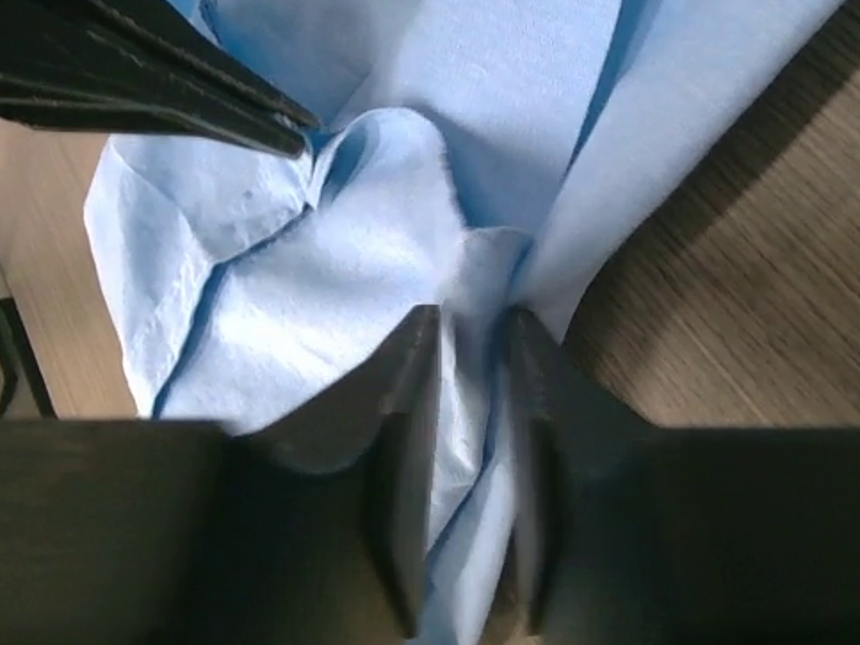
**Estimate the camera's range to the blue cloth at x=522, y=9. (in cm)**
16.9 centimeters.

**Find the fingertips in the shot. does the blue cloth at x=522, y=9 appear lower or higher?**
Higher.

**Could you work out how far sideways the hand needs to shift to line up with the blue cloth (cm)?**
Right 1.2 centimeters.

